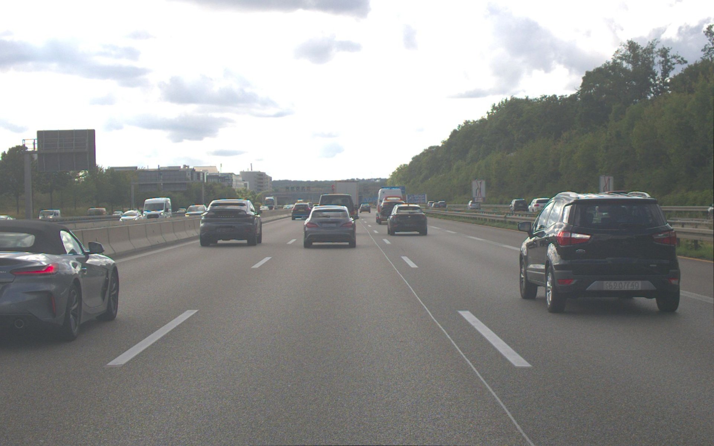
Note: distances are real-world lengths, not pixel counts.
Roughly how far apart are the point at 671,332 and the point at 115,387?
7353 millimetres

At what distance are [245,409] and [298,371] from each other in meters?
2.13

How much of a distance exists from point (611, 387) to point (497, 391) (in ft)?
3.06

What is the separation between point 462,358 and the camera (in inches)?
480

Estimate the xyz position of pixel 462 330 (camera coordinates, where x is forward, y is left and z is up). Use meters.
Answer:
(14.98, -1.27, -1.31)

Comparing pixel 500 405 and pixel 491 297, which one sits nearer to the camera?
pixel 500 405

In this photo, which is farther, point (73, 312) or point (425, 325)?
point (425, 325)

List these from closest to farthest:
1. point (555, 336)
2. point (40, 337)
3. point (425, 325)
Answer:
point (40, 337)
point (555, 336)
point (425, 325)

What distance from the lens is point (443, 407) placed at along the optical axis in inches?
372

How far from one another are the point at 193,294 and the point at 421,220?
37.6 metres

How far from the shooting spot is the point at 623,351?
1286 centimetres

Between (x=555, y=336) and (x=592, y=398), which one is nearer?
(x=592, y=398)

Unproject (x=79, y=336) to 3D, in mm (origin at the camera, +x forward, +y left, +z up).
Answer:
(14203, 3068, -1312)

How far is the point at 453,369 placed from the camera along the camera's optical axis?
11574 millimetres

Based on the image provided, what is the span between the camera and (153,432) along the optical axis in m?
8.37

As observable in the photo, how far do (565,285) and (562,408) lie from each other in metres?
8.10

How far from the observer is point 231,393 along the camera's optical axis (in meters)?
10.1

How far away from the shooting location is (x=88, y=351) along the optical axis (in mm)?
12882

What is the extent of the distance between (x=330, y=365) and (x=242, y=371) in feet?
2.76

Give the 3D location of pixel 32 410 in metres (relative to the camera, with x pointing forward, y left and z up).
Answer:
(9.25, 2.34, -1.39)

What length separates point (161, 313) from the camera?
17.2 m

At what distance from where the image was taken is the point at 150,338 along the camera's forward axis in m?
14.2

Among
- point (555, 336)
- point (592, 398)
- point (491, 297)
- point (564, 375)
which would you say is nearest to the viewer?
point (592, 398)
